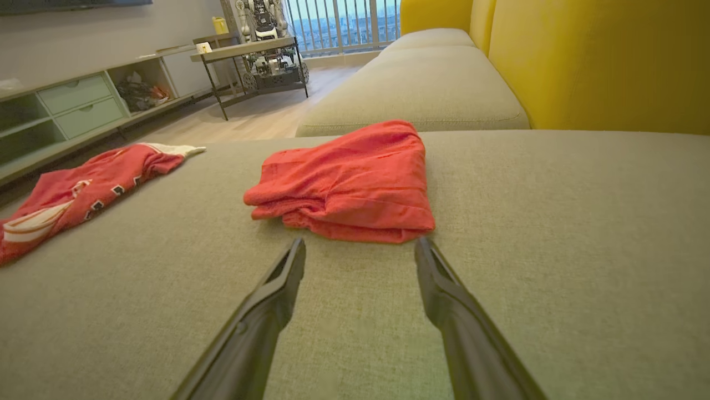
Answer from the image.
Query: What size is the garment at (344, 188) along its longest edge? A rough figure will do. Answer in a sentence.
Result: Along its longest axis, the garment at (344, 188) measures 7 inches.
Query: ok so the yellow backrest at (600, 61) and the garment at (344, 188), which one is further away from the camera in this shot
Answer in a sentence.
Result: Between the yellow backrest at (600, 61) and the garment at (344, 188), the more distant from the lens is the yellow backrest.
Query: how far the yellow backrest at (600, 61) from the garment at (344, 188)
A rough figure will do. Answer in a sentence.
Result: The actual distance between the yellow backrest at (600, 61) and the garment at (344, 188) is close to 21 inches.
